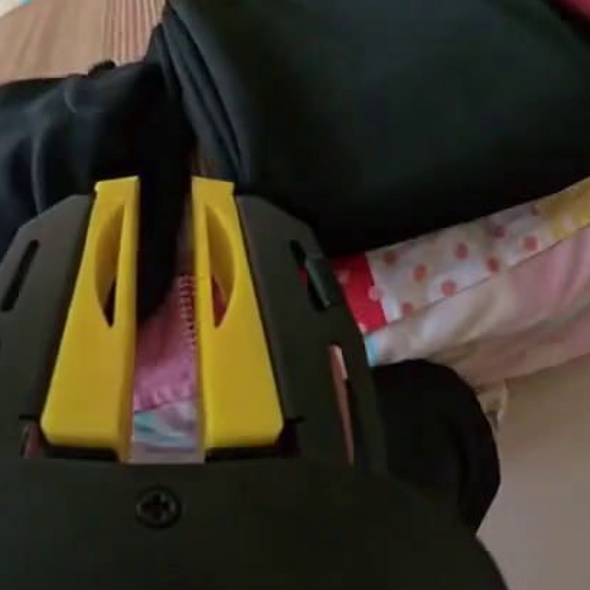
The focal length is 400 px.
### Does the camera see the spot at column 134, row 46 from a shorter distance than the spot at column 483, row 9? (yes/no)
no

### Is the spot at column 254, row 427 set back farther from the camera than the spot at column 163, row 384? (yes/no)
no

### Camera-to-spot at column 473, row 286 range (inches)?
9.5 in

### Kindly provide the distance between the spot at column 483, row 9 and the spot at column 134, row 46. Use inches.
15.9 in

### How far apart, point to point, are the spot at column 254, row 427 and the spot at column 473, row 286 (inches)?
8.2 in

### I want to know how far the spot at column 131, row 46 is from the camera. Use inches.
16.3 in

